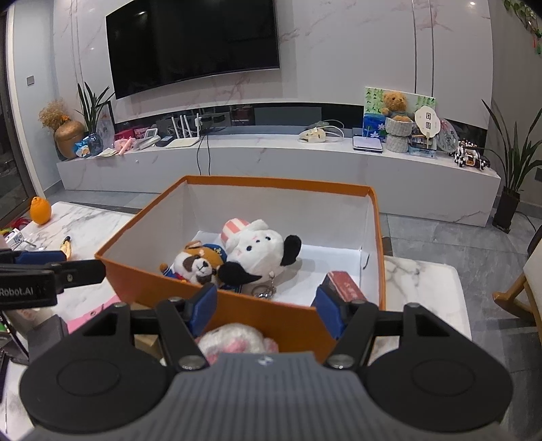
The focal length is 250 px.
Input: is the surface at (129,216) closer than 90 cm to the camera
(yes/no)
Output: Yes.
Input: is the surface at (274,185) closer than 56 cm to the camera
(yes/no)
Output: Yes.
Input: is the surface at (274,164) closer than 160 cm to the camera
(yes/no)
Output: Yes.
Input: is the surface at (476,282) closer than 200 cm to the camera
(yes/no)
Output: Yes.
